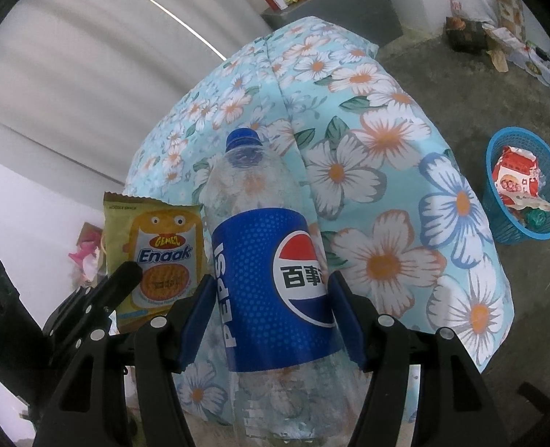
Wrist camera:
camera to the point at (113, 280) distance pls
Approximately 0.121 m
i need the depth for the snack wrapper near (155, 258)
Approximately 0.146 m
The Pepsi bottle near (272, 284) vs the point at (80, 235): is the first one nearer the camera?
Yes
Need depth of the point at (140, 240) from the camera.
Approximately 0.135 m
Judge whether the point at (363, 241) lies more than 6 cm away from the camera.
Yes
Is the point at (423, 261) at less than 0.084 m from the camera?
No
